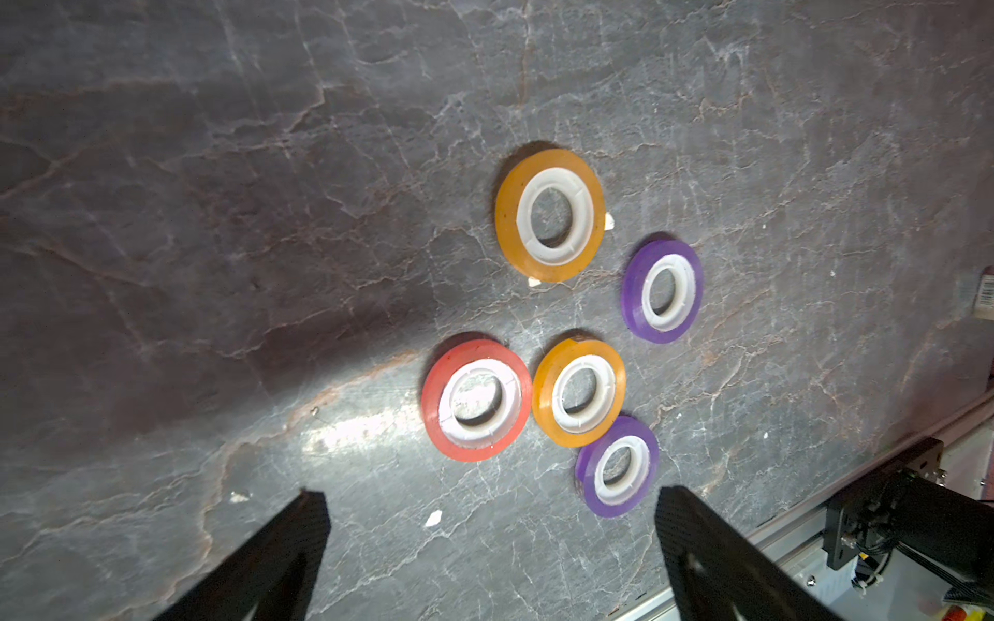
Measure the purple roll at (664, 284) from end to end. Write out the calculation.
True span ≈ 5.2 cm
Endpoints: (650, 340), (675, 241)
Span in pixels = √((675 - 650)² + (340 - 241)²) = 102 px
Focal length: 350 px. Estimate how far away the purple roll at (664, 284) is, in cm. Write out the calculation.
Distance from the camera = focal length · true span / span in pixels = 350 · 5.2 / 102 = 17.8 cm
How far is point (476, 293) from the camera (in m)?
0.156
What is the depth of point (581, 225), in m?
0.165
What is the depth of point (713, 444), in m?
0.241
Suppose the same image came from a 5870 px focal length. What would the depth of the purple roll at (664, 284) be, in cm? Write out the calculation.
Distance from the camera = focal length · true span / span in pixels = 5870 · 5.2 / 102 = 299.3 cm
